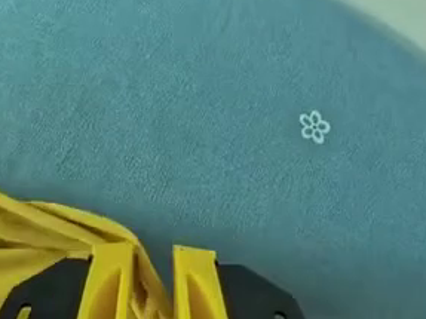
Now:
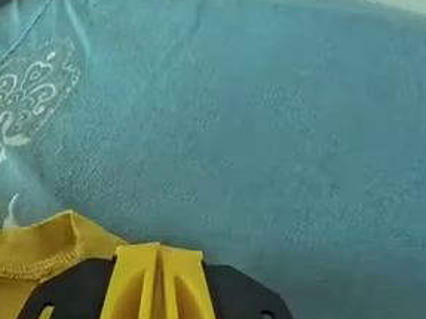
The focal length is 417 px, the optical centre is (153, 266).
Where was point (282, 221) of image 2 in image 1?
[80, 111]
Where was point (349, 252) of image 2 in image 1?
[132, 141]
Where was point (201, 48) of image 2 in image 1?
out of view
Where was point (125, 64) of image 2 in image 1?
out of view
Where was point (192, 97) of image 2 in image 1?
out of view
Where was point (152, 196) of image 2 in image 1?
out of view
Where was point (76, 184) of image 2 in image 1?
out of view
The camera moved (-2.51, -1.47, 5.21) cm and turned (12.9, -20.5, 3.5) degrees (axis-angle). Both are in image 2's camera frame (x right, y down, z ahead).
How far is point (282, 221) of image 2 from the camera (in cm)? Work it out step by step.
Match in image 1: (80, 111)
Lens distortion: too large to triangulate
Depth by eye ~ 21.9 cm
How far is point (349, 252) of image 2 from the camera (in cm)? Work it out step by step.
Match in image 1: (132, 141)
Lens distortion: too large to triangulate
Depth by eye ~ 20.1 cm
